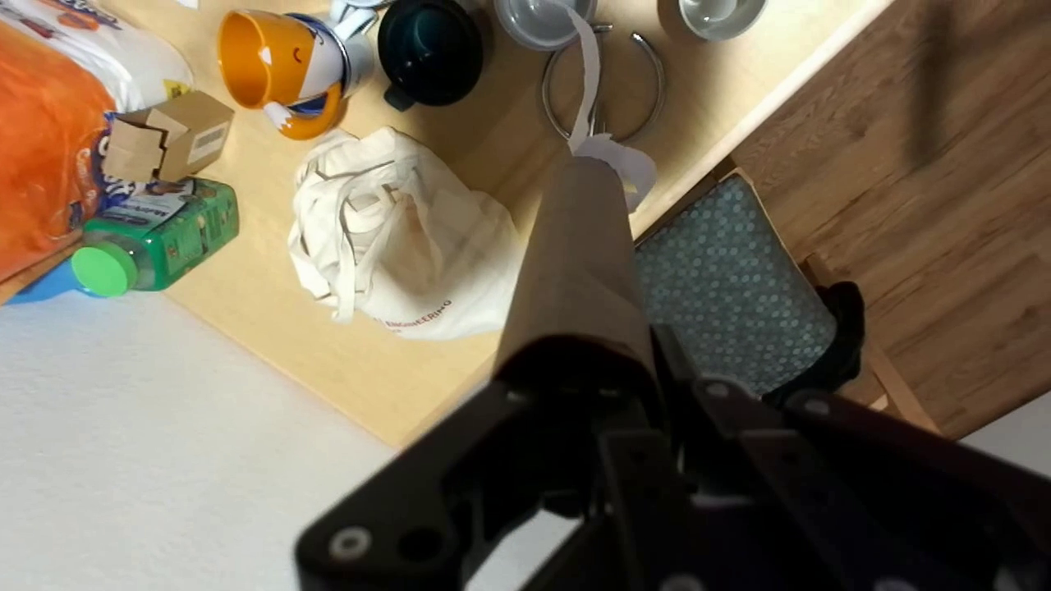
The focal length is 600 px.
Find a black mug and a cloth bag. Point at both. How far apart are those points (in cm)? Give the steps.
Black mug: pixel (429, 52), depth: about 60.1 cm
Cloth bag: pixel (410, 254), depth: about 65.3 cm
Difference in the image plane: about 20.0 cm
Depth difference = 65.3 - 60.1 = 5.2 cm
Distance = sqrt(difference in the image plane^2 + depth difference^2) = sqrt(20.0^2 + 5.2^2) = 20.7 cm
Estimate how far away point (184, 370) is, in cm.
82.9
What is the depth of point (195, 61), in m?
0.69
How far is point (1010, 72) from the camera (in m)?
1.26
